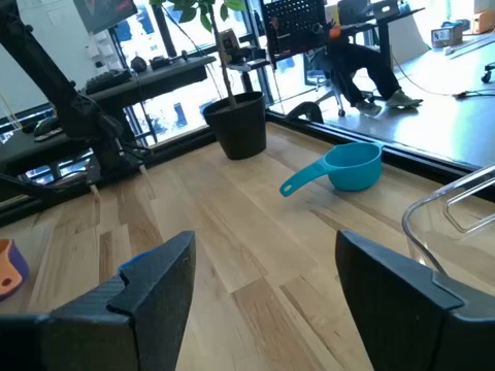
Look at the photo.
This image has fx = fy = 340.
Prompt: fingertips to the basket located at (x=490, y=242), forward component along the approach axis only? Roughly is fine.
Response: 16 cm

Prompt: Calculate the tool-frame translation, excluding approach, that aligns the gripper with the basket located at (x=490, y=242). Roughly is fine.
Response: right by 21 cm; down by 9 cm

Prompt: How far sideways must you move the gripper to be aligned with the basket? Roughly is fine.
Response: right by 21 cm

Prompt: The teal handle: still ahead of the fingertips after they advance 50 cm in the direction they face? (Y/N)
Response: N

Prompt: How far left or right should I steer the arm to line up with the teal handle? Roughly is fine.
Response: right by 9 cm

